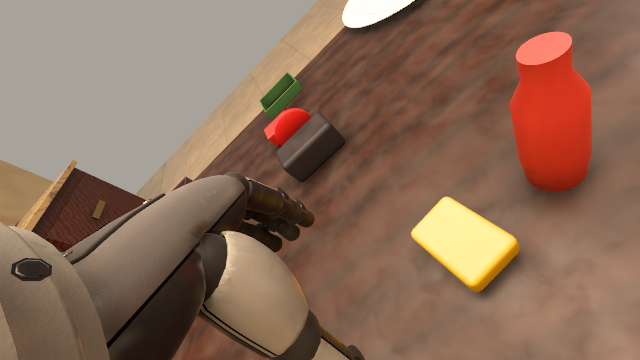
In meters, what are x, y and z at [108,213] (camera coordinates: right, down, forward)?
(-1.819, 0.288, 2.333)

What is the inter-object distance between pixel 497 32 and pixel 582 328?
340mm

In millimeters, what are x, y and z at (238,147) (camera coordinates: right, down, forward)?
(-201, -80, 669)

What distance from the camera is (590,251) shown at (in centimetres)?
19.3

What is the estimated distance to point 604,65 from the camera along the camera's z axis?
0.822 ft

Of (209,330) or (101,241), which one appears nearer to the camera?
(101,241)

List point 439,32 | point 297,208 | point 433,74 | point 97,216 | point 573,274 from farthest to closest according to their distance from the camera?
point 97,216, point 439,32, point 433,74, point 573,274, point 297,208

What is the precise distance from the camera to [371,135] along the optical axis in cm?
39.6

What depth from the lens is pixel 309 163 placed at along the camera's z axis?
0.415 meters

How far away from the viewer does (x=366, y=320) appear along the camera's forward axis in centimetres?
26.4

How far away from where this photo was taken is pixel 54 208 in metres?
2.047

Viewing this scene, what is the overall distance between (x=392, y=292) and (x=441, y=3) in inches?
18.55

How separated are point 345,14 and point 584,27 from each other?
1.573 feet

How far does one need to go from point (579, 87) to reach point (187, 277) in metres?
0.217

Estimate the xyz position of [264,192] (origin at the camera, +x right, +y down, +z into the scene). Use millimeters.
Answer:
(-27, 6, 131)

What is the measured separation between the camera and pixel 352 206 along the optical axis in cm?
34.9

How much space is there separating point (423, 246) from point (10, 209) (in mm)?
3862

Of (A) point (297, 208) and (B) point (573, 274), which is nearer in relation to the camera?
(A) point (297, 208)

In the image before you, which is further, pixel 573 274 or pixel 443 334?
pixel 443 334

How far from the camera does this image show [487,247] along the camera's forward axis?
0.688 ft

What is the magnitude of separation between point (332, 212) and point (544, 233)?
0.721 feet

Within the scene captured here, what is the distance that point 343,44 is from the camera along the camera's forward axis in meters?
0.606

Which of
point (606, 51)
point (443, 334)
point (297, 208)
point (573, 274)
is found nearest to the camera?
point (297, 208)
